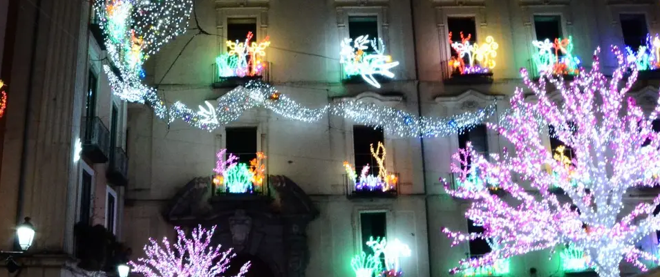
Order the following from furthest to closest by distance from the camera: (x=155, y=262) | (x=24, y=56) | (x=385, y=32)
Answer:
(x=385, y=32) → (x=155, y=262) → (x=24, y=56)

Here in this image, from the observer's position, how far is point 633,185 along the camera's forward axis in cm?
2184

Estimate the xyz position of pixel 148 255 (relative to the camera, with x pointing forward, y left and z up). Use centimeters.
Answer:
(2071, 553, -357)

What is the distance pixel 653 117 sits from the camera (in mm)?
16593

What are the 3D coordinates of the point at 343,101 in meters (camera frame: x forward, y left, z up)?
(22.94, -0.46, 1.24)

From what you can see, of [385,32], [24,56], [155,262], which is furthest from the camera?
[385,32]

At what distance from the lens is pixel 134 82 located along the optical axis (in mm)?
20336

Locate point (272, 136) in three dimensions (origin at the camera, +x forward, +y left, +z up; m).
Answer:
(22.66, 1.90, 0.07)

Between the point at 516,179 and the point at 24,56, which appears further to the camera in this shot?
the point at 516,179

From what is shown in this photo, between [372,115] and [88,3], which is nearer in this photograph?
[88,3]

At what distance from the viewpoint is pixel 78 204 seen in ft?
52.7

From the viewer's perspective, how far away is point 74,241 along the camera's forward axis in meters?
15.4

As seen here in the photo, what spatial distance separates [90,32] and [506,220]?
1225cm

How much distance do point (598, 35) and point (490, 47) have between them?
3.90 m

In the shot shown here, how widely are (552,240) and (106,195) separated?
1196 centimetres

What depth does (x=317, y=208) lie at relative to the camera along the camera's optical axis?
72.1 ft

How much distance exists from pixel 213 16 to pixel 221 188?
20.1 feet

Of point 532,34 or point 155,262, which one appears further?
point 532,34

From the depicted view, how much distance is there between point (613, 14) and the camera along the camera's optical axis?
2452 centimetres

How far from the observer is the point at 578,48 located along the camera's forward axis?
78.9 ft

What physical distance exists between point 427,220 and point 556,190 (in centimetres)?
429

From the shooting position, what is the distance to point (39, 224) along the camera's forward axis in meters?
14.3

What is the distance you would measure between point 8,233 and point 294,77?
37.3 ft
